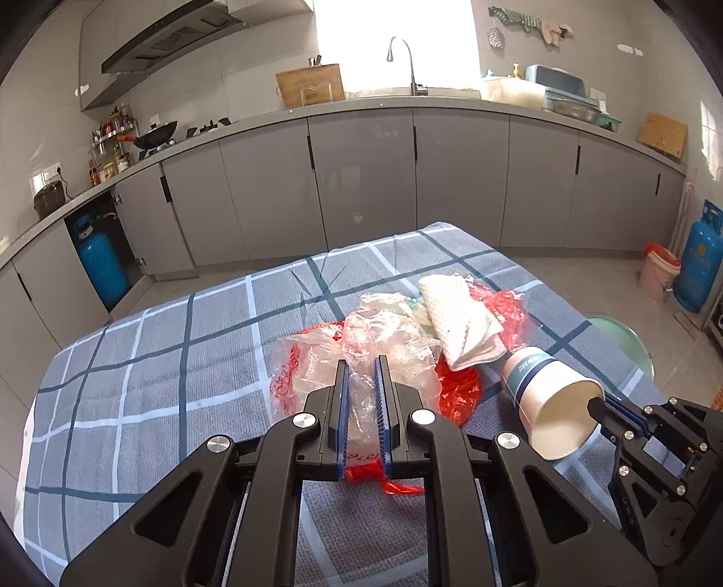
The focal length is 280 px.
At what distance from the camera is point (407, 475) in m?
0.062

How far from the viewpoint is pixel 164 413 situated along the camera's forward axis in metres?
0.235

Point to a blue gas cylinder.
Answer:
[700,267]

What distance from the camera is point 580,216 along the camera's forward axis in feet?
3.549

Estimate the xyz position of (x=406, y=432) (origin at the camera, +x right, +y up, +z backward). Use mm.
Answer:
(14, -39, -71)

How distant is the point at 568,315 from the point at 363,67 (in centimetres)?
162.2

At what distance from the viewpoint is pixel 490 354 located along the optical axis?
0.199 m

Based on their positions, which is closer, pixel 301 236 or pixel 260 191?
pixel 260 191

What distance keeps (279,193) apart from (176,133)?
1168 mm

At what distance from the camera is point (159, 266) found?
1435mm

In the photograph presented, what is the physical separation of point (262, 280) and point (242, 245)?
1052mm

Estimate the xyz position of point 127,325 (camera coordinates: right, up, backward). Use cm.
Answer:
(-40.3, -5.2, -36.3)

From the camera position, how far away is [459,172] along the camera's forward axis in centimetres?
105.0

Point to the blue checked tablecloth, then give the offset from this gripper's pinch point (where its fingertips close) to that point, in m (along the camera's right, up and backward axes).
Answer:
[149,361], offset (-0.287, -0.055, -0.168)

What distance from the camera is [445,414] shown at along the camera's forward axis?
19.1 cm

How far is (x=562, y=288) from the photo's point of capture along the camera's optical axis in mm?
1068

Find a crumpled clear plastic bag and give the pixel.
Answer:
(388,342)

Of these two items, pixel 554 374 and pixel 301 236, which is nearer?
pixel 554 374

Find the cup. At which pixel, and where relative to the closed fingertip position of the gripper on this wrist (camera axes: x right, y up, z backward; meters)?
(548, 401), offset (0.122, -0.032, -0.008)

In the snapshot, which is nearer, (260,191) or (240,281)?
(240,281)

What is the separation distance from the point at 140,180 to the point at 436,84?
1.755 meters
